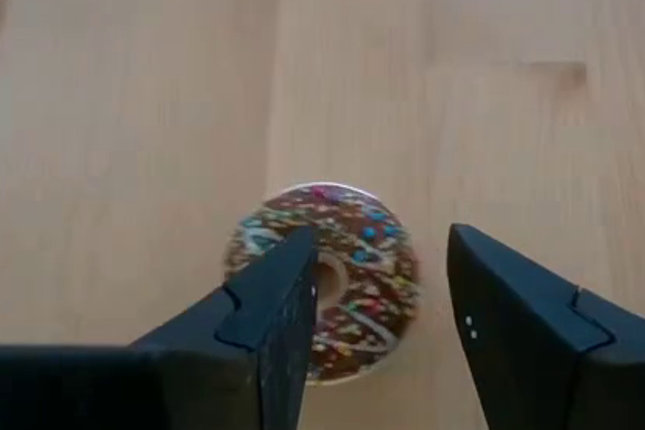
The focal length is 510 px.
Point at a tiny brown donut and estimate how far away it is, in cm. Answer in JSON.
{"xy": [365, 273], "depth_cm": 12.5}
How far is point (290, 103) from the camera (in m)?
0.16
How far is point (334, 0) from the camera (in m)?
0.17
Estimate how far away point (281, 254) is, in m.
0.09
